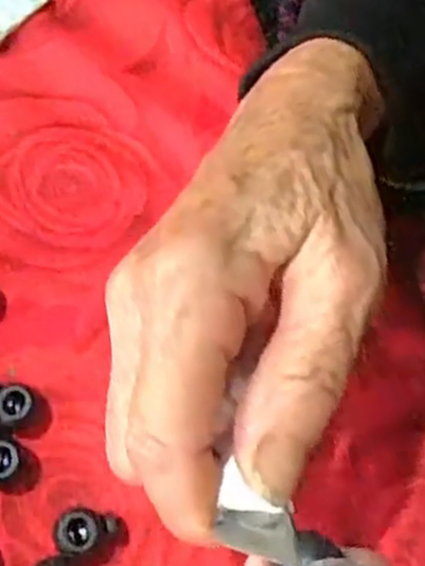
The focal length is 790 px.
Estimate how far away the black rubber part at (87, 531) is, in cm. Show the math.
Opposite edges: (53, 531), (121, 531)
Actual span ≈ 2.1 cm
Apparent span = 121 − 53 = 68 px
Distance = focal length × actual span ÷ apparent span = 790 × 2.1 ÷ 68 = 24.4 cm
